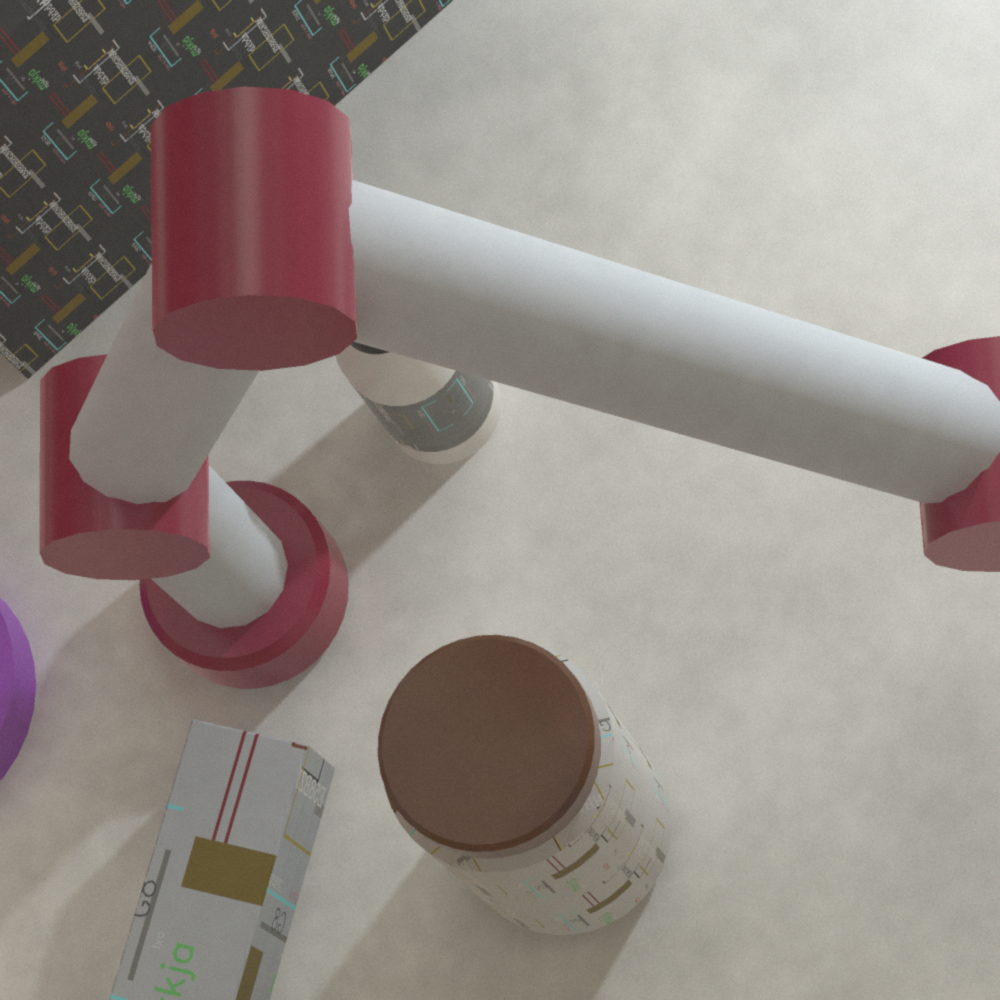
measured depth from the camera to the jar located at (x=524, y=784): 101 cm.
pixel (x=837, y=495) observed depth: 117 cm.
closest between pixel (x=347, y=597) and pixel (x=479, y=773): Pixel (x=479, y=773).
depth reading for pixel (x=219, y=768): 115 cm.
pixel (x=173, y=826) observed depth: 115 cm.
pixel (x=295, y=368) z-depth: 123 cm.
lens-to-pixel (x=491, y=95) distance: 125 cm.
